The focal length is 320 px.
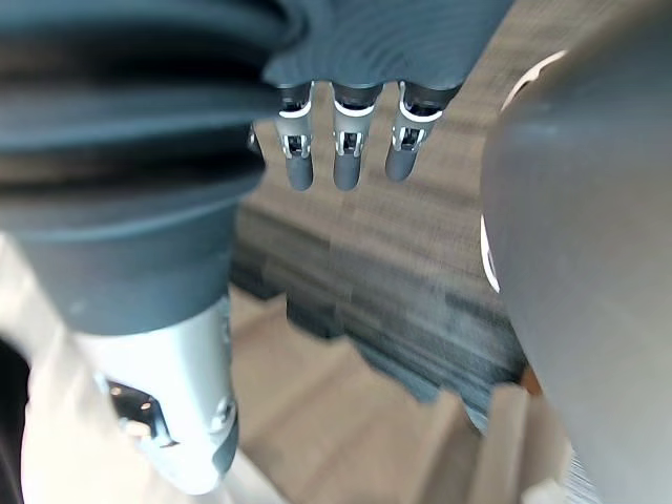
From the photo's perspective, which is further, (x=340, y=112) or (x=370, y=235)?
(x=370, y=235)

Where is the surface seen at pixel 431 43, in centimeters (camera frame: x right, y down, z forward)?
(2.2, -4.7, 6.7)

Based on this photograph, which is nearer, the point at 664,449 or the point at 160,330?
the point at 160,330

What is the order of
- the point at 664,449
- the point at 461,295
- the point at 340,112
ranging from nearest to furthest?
the point at 664,449 < the point at 340,112 < the point at 461,295

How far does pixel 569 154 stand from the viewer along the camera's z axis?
108 mm

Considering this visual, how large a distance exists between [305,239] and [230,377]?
78.6 cm

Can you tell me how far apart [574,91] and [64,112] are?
0.142 metres

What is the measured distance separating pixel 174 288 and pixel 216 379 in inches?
1.12

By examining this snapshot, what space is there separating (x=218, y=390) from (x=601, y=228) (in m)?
0.123

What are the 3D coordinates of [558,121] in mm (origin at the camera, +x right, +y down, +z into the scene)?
(82, -51, 113)

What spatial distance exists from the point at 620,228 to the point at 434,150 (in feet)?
1.916

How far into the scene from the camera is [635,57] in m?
0.091

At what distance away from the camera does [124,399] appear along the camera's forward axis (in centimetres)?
6.9

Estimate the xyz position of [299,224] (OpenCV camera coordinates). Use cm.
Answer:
(-7.5, -11.0, 86.2)

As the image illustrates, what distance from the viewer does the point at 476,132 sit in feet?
1.882

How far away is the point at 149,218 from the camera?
50 millimetres

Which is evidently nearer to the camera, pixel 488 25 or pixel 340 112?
pixel 488 25

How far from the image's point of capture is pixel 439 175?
0.629 m

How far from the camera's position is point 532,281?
12.6 cm

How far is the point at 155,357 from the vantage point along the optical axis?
65mm

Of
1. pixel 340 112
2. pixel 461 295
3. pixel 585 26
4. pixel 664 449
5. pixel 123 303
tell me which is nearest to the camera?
pixel 123 303

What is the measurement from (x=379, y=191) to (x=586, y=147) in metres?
0.621

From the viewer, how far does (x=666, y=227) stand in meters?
0.083
